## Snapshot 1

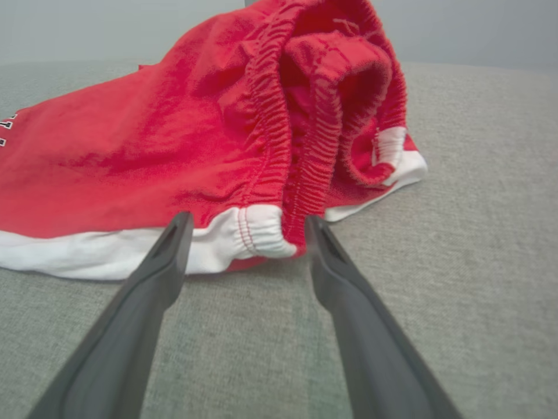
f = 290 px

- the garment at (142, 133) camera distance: 15.5 centimetres
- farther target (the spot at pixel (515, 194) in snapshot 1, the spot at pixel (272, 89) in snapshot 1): the spot at pixel (515, 194) in snapshot 1
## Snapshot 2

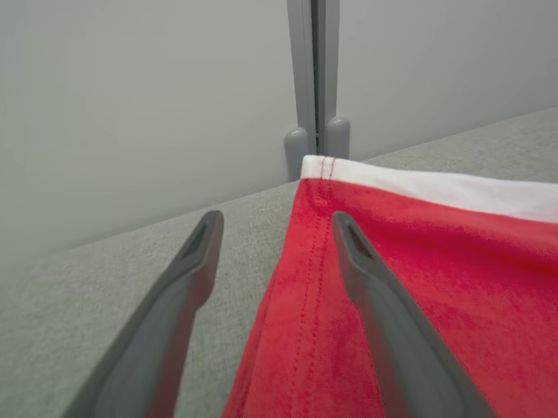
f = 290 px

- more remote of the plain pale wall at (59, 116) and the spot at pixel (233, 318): the plain pale wall at (59, 116)
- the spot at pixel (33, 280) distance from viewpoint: 16.9 centimetres
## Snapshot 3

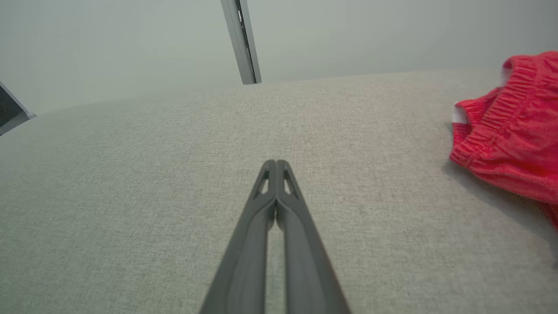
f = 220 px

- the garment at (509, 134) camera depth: 13.2 centimetres
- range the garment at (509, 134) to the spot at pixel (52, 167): 46.7 centimetres
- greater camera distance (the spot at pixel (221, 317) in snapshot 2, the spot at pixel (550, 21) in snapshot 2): the spot at pixel (550, 21) in snapshot 2
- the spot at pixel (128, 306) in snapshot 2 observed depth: 14.3 centimetres
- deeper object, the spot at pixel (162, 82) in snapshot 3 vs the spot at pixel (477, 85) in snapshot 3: the spot at pixel (162, 82) in snapshot 3
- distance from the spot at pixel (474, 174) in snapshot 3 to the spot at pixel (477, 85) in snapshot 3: 20.8 centimetres
